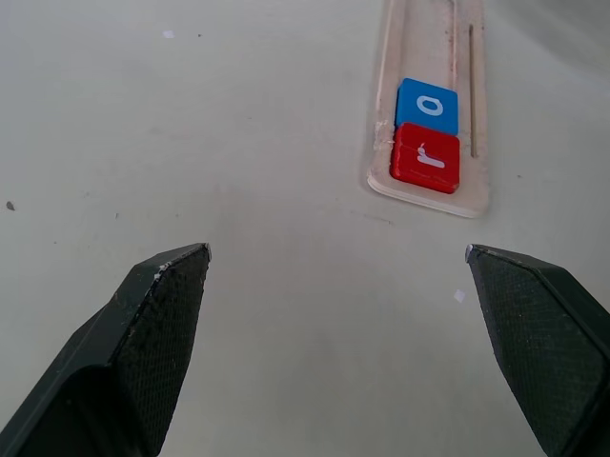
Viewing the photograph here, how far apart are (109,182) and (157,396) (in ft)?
0.347

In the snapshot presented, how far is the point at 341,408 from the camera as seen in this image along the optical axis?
0.402 feet

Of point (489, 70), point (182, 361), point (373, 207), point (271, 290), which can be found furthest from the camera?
point (489, 70)

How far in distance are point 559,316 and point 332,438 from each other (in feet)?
0.259

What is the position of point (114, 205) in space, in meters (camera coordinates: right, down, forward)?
(-0.073, -0.010, 0.144)

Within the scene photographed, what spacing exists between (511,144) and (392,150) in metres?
0.073

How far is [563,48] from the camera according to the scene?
0.244 meters

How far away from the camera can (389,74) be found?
0.664ft

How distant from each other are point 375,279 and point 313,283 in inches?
1.03

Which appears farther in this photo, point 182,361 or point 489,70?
point 489,70

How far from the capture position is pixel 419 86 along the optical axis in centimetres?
19.7

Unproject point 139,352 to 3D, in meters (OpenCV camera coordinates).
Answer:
(-0.028, 0.021, 0.063)

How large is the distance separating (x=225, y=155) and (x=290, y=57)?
72 mm

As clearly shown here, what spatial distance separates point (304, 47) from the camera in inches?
7.94

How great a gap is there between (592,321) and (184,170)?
0.142 metres

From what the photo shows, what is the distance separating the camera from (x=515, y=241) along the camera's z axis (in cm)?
17.3

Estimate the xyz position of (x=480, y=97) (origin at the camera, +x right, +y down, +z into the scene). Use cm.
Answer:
(10.0, -7.5, 21.2)

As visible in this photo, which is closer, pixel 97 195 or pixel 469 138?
pixel 97 195

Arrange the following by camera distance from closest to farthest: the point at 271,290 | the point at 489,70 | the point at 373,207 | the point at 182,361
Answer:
the point at 182,361, the point at 271,290, the point at 373,207, the point at 489,70

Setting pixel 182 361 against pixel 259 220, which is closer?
pixel 182 361

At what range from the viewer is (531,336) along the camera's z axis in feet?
0.243

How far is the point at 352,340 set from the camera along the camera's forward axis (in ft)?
0.448

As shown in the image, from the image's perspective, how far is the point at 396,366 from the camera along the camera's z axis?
13.3cm
